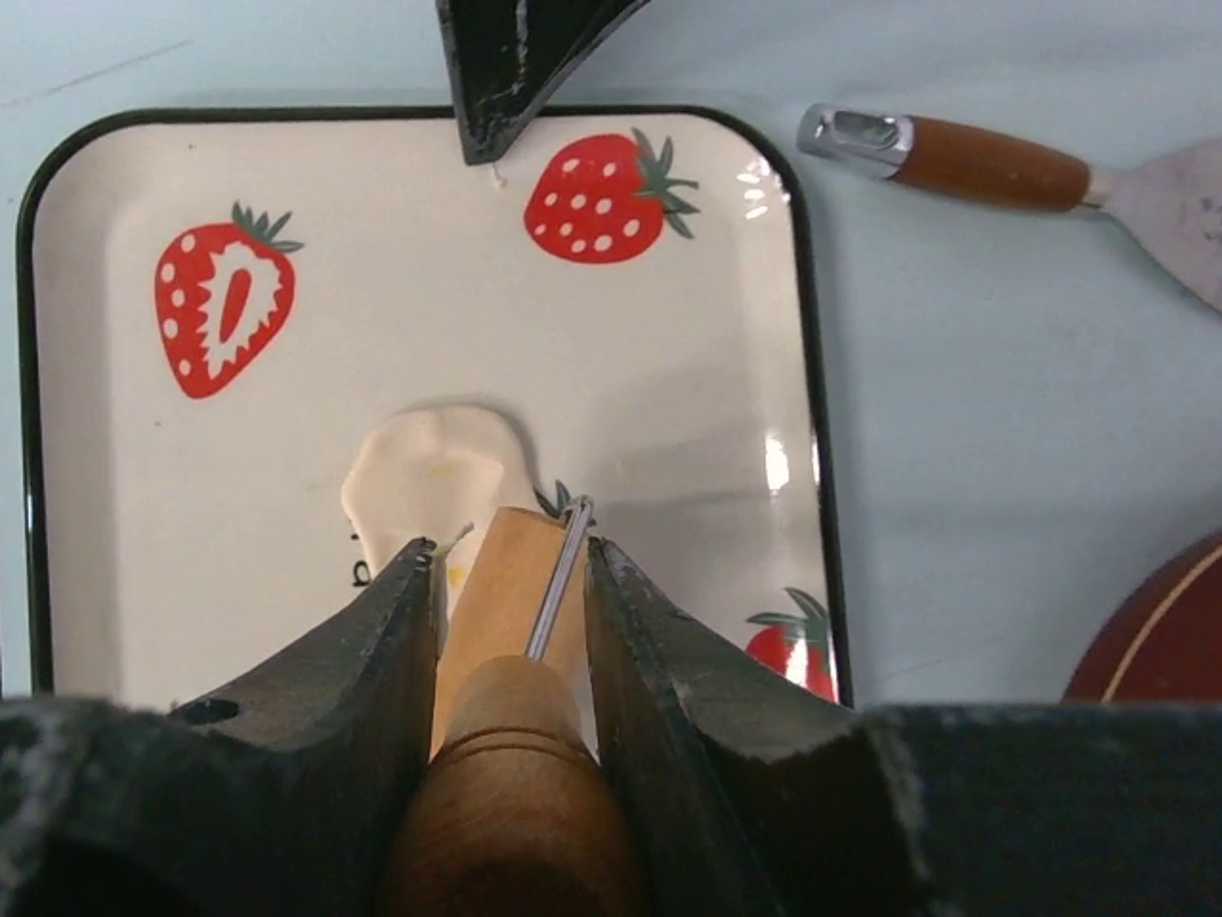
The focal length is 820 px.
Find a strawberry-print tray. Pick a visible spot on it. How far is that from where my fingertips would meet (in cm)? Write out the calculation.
Where the fingertips would meet: pixel (513, 557), depth ≈ 14.9 cm
Strawberry-print tray: pixel (293, 281), depth ≈ 28.2 cm
Ahead = object depth − fingertip depth = 28.2 − 14.9 = 13.3 cm
Right of the fingertips ≈ -7.6 cm
Down from the fingertips ≈ -7.9 cm
Straight-line distance = √(ahead² + right² + down²) = √(13.3² + (-7.6)² + (-7.9)²) = 17.2 cm
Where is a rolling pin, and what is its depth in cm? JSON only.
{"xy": [512, 845], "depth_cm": 7.2}
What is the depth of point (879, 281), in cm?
31.3
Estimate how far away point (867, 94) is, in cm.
31.8
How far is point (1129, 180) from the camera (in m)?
0.323
